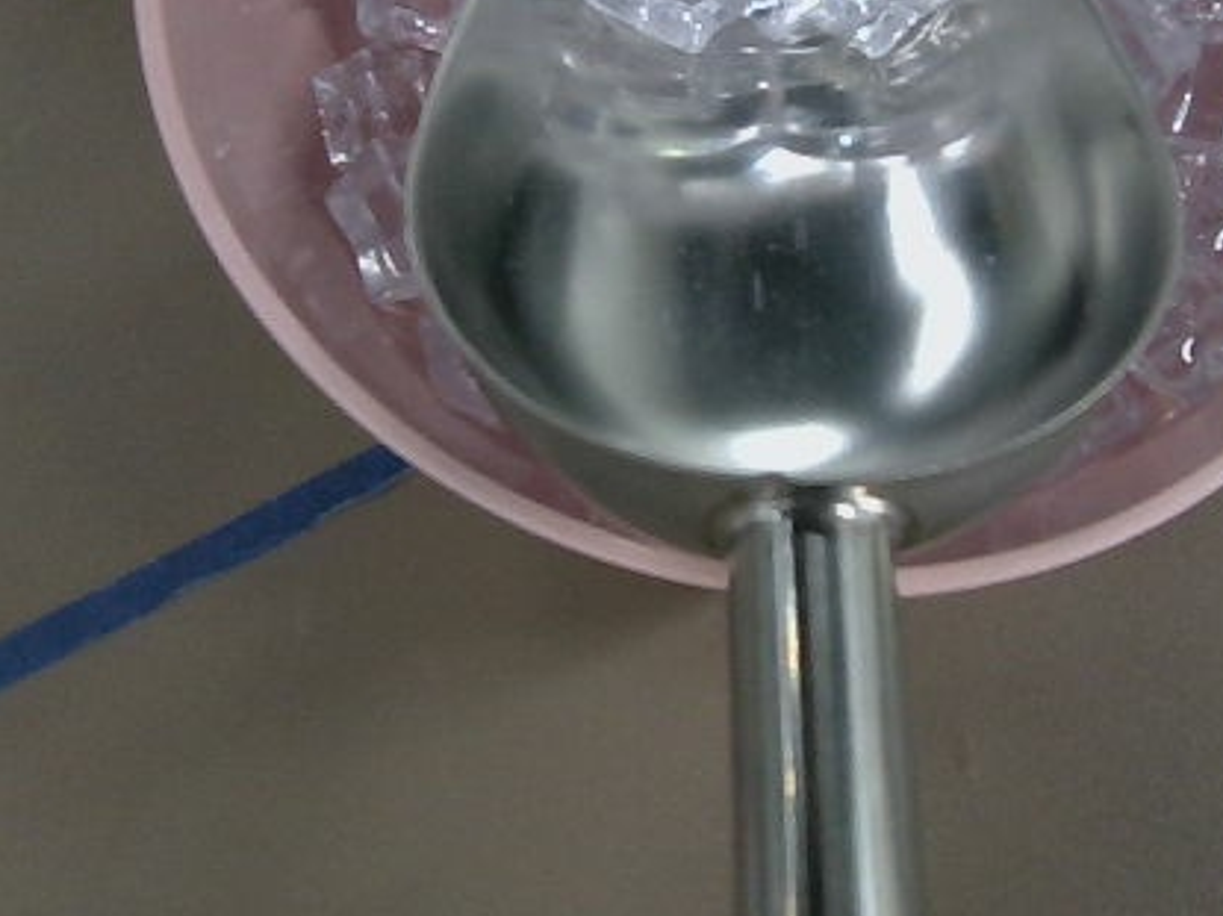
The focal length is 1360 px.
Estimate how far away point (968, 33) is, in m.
0.175
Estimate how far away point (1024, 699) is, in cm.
26.7
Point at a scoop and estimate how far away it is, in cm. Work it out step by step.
Location: (797, 349)
Edges: (584, 488), (1174, 227)
Size in the image = sqrt((1174 - 584)^2 + (488 - 227)^2) = 645 px
Real size ≈ 7.4 cm
Depth = focal length * real size / size in the image = 1360 * 7.4 / 645 = 15.6 cm
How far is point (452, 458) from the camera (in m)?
0.182
